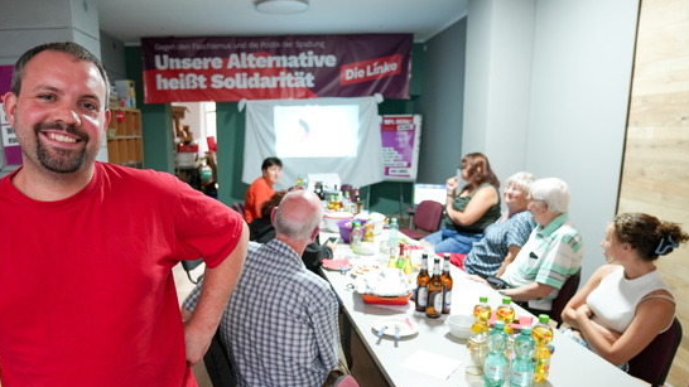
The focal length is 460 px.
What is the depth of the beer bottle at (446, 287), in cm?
202.9
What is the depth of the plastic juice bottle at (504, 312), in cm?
174.1
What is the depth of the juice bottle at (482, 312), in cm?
177.1
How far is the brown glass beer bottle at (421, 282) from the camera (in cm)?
207.2
